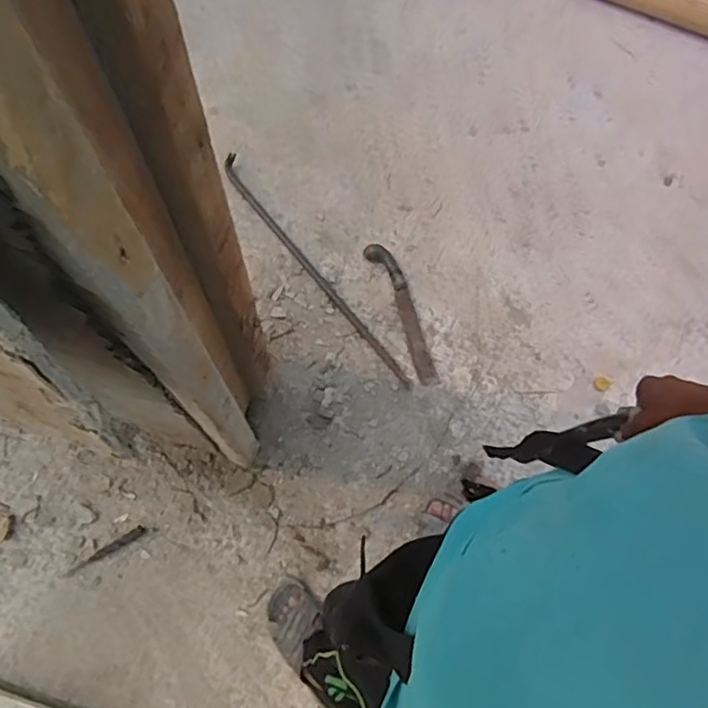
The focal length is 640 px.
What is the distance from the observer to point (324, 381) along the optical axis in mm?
1499

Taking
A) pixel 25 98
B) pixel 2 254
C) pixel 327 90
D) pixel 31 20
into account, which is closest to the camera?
pixel 25 98

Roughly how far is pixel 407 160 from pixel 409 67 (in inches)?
12.20

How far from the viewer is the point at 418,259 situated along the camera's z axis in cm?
160.9

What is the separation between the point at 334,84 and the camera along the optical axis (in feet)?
5.856

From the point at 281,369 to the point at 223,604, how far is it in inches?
20.91

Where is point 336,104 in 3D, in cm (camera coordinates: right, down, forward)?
(-4.8, -69.0, 176.4)

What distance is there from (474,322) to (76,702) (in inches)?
47.52

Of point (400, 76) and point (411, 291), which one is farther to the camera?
point (400, 76)

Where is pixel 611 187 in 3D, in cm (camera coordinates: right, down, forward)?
(69.8, -45.1, 172.6)

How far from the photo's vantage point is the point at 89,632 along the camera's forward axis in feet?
4.449

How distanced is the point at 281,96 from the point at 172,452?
39.94 inches

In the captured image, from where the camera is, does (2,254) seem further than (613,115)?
No

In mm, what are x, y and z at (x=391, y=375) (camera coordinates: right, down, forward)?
(89, 51, 1523)

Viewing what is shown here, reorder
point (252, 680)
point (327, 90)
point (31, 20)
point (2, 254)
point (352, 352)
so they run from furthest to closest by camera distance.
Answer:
point (327, 90) → point (352, 352) → point (252, 680) → point (2, 254) → point (31, 20)

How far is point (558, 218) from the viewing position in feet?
5.498

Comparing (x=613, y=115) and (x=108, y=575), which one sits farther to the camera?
(x=613, y=115)

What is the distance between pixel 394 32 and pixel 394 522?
1381mm

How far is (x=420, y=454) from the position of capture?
4.799ft

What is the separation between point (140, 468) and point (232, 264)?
77.5 centimetres

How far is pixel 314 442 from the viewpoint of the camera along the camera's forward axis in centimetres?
146.0

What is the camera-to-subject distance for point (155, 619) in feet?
4.450

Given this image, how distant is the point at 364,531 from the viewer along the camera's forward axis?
1414 mm
